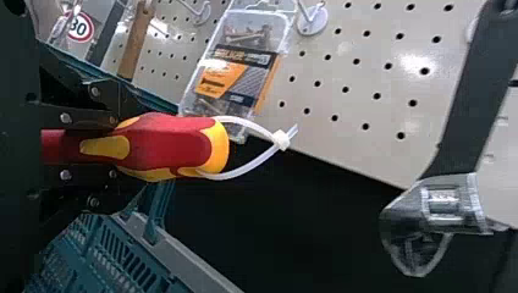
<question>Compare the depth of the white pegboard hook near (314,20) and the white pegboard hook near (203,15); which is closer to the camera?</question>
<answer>The white pegboard hook near (314,20)</answer>
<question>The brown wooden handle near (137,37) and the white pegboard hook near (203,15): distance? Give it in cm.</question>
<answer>About 10.4 cm</answer>
